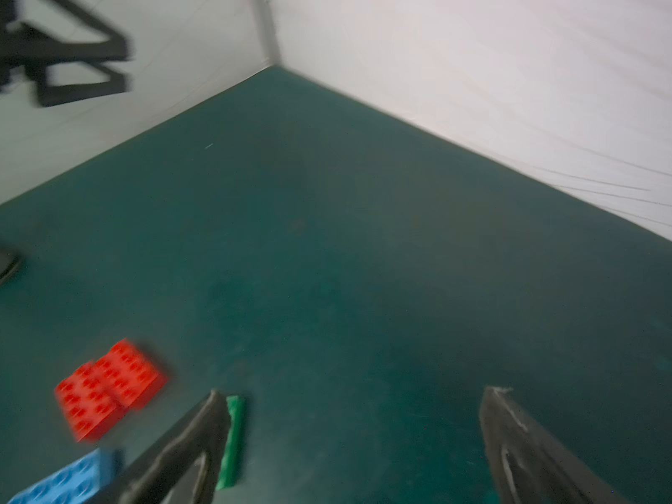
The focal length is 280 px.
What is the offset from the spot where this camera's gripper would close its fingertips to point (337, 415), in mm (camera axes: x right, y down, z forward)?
(-1, 100, 183)

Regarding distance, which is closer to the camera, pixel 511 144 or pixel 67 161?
pixel 511 144

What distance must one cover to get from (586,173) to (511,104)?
14.0 cm

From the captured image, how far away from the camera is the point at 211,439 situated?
82mm

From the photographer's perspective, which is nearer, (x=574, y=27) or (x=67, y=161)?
(x=574, y=27)

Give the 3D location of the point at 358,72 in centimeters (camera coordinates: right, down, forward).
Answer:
(4.7, -34.0, 57.0)

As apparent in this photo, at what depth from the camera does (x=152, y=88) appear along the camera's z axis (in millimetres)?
576

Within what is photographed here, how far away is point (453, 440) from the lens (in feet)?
0.862

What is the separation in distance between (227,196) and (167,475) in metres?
0.438

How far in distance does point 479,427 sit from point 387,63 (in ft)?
1.769

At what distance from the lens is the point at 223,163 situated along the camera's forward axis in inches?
20.16

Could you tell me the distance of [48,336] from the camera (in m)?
0.341

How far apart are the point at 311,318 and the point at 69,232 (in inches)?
15.69

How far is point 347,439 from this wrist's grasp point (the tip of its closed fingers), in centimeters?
20.7

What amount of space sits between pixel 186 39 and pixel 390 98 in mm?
428

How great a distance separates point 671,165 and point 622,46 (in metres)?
0.145

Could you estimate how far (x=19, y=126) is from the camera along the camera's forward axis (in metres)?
0.487

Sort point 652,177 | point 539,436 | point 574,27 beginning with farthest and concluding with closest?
point 652,177, point 574,27, point 539,436

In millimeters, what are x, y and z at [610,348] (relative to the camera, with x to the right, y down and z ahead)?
(302, 99, 302)

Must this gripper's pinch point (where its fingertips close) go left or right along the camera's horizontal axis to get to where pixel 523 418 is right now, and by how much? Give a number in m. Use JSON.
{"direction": "right", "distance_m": 0.047}

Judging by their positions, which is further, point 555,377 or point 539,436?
point 555,377

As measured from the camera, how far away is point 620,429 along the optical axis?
261mm

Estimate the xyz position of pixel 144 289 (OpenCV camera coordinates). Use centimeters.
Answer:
(-24.6, 4.4, 37.1)

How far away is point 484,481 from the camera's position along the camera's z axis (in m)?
0.245

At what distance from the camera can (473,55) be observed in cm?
40.7

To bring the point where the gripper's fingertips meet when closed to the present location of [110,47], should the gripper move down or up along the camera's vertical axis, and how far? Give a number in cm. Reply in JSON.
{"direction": "up", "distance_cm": 19.2}

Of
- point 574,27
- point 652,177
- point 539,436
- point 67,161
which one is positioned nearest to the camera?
point 539,436
